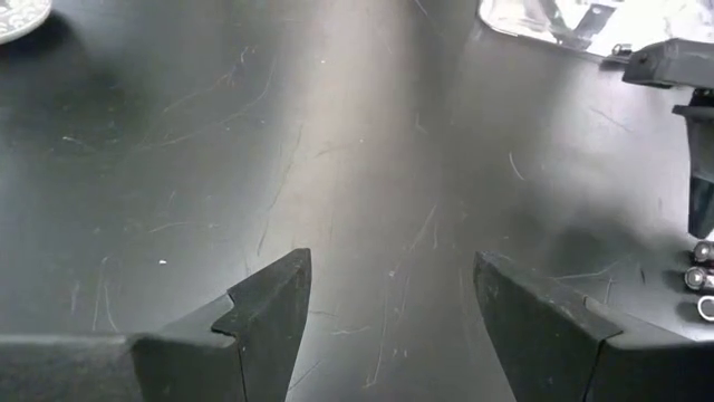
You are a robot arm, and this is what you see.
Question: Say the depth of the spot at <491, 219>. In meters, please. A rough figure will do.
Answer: 0.25 meters

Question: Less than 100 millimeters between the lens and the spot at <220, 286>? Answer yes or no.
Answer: no

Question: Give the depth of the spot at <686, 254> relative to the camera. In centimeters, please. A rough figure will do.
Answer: 24 centimeters

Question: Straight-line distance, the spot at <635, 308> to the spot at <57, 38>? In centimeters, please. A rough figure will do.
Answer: 49 centimeters

